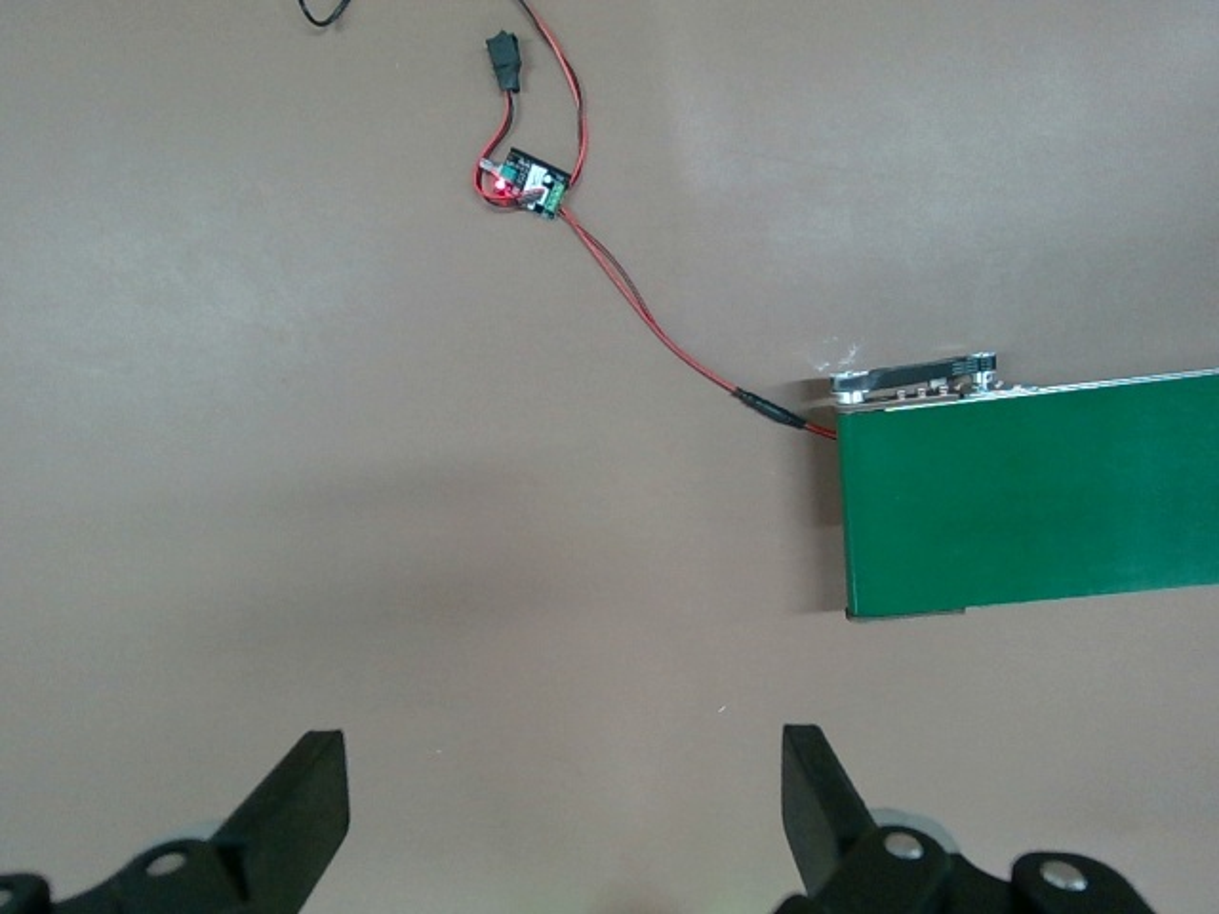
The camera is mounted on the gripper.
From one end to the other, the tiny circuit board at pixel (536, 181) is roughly 2.0 inches.
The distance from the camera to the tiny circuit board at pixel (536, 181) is 21.3 inches.
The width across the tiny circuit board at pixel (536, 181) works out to 1.3 inches.
